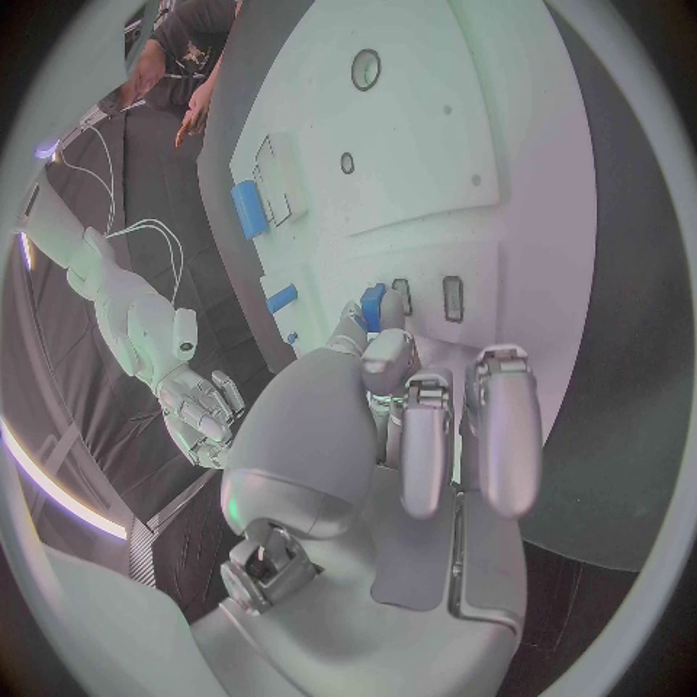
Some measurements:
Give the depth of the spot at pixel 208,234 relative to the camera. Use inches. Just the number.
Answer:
30.6
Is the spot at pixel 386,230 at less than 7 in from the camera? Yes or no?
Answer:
Yes
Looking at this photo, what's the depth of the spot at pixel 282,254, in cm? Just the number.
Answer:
23.8
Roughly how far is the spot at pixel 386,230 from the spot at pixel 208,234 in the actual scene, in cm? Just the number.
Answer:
107.3
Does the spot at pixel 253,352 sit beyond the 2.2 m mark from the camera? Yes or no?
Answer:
No
